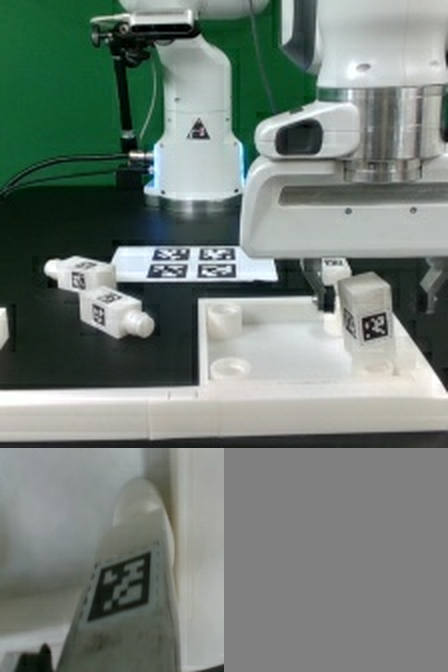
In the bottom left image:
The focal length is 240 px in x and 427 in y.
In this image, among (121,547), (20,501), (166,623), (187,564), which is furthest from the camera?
(20,501)

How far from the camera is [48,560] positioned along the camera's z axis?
0.159m

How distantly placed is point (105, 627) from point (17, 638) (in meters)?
0.084

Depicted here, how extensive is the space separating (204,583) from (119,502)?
0.053 metres

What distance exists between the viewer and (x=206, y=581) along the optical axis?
5.13 inches

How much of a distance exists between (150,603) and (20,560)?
0.109 metres

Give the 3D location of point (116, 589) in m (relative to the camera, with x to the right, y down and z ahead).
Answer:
(0.002, 0.006, 0.087)

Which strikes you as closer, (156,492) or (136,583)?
(136,583)

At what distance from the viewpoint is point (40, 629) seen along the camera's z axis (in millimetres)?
142

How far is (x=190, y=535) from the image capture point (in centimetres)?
12.5

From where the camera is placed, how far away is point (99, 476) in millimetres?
146

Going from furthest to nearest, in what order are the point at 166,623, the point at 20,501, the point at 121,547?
1. the point at 20,501
2. the point at 121,547
3. the point at 166,623

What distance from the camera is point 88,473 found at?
146 millimetres

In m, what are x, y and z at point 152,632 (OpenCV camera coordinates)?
(0.011, 0.011, 0.068)

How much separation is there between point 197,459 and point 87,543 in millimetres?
73

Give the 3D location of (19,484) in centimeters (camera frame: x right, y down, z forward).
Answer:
(-5.5, -2.6, 14.9)

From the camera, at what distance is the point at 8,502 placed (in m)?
0.152

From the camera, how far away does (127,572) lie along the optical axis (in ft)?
0.301

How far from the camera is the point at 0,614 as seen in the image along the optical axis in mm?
157

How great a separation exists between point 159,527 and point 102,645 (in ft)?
0.147

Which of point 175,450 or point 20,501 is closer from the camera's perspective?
point 175,450

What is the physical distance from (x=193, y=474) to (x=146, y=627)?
2.60 inches

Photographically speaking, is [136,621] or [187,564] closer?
[136,621]
